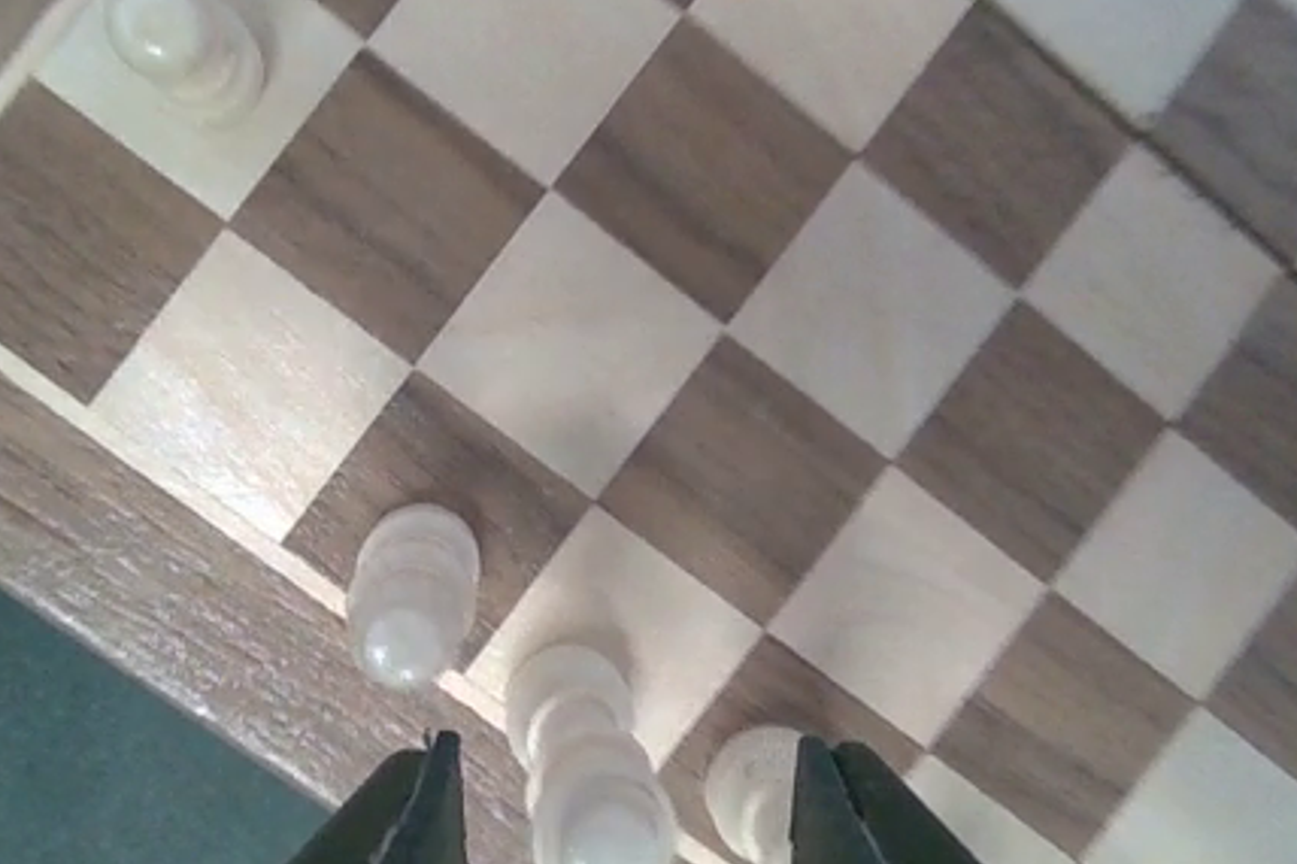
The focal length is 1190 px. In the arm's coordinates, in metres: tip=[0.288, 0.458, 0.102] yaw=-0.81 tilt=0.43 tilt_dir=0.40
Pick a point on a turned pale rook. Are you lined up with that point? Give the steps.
Turned pale rook: at (598, 807)
Spot straight below the gripper: (549, 614)
Offset right in the image ≈ 0.001 m
Offset up in the image ≈ -0.009 m
Image right, in the arm's axes = (cos(yaw), sin(yaw)) = (cos(-0.81), sin(-0.81)) = (0.689, -0.724)
Image up, in the arm's axes = (-sin(yaw), cos(yaw)) = (0.724, 0.689)
Move = offset right × image right + offset up × image up = 0.001 × (0.689, -0.724) + (-0.009) × (0.724, 0.689) = (-0.006, -0.007) m
Target = tip + move = (0.288, 0.458) + (-0.006, -0.007) = (0.282, 0.451) m
Distance to move = √((-0.006)² + (-0.007)²) = 0.009 m
Lined up (within 0.02 m)? 0.009 < 0.02, so yes
